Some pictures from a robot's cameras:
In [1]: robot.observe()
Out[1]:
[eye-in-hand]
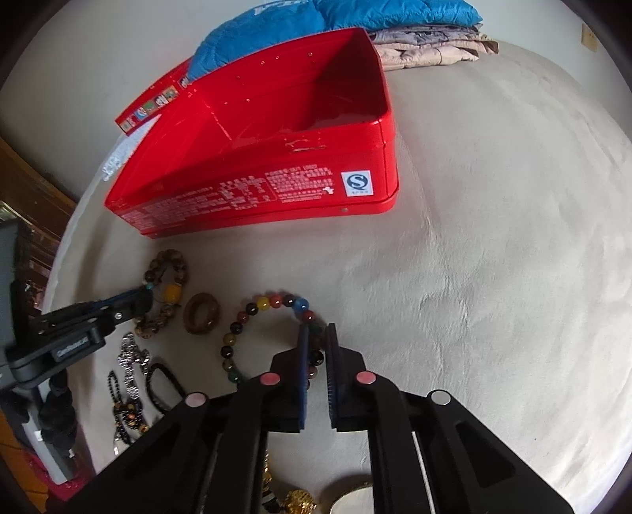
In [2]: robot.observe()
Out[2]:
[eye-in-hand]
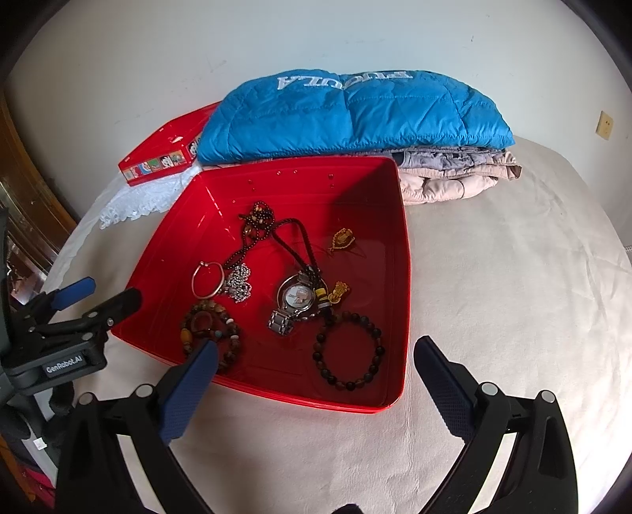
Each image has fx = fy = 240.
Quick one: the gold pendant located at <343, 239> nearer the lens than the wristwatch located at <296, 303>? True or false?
False
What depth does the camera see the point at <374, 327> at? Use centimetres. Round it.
20 centimetres.
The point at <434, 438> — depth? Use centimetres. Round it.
It's 14 centimetres away.
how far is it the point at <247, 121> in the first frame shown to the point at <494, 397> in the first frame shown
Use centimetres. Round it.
Somewhere around 34 centimetres.
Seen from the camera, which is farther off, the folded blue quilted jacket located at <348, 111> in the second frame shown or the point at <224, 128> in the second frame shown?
I think the point at <224, 128> in the second frame shown.
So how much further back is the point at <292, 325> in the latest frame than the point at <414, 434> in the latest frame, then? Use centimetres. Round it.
Around 7 centimetres, I think.
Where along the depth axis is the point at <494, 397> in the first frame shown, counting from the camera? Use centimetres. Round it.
I'd estimate 9 centimetres.
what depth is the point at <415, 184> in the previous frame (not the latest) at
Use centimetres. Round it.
15 centimetres or so.
